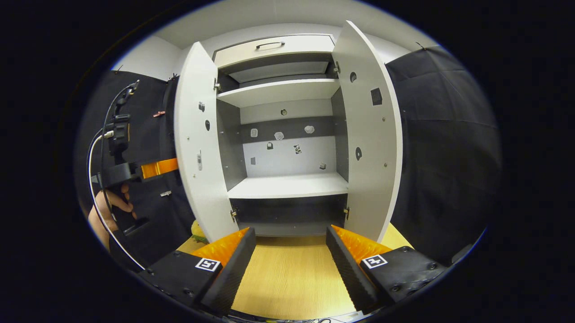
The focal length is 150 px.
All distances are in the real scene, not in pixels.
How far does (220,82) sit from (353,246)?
0.696 m

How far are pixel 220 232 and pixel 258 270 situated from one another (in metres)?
0.241

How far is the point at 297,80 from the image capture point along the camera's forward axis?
43.2cm

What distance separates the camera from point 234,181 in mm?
635

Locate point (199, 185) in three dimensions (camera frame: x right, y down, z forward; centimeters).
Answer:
(-26.0, 6.7, 36.0)

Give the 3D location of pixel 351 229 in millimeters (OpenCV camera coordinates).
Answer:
(222, 255, 420)

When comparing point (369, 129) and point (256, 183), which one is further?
point (256, 183)

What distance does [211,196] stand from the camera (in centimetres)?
41.9

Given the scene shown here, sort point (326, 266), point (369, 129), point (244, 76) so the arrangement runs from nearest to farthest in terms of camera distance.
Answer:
1. point (369, 129)
2. point (326, 266)
3. point (244, 76)

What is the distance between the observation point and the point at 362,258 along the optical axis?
0.244 ft

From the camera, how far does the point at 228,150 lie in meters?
0.590

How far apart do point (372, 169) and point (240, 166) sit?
0.603m

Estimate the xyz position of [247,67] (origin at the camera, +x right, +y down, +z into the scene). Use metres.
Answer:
(-0.176, -0.481, 0.466)

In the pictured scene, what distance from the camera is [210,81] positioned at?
38.3 centimetres

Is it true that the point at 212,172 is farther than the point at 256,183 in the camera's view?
No

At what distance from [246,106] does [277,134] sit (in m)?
0.243

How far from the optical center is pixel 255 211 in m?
0.754

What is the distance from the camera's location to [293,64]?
51.1 cm

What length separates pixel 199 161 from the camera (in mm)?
368

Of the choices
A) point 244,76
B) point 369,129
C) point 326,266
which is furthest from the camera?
point 244,76

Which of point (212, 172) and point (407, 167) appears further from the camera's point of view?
point (407, 167)

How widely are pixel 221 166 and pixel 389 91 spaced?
570 mm

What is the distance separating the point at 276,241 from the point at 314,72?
1.004 meters
